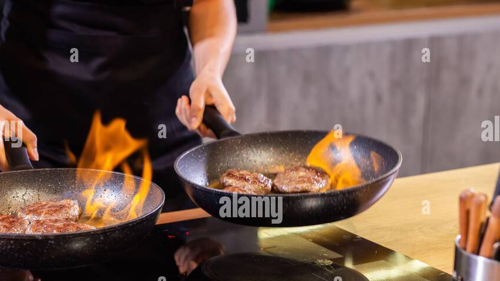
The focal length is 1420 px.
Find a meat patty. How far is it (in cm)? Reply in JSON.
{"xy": [57, 226], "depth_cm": 163.1}
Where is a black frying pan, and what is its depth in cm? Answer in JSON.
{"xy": [35, 190], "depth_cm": 179.3}
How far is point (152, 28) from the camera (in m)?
2.290
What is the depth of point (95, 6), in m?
2.240
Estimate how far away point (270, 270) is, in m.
1.719
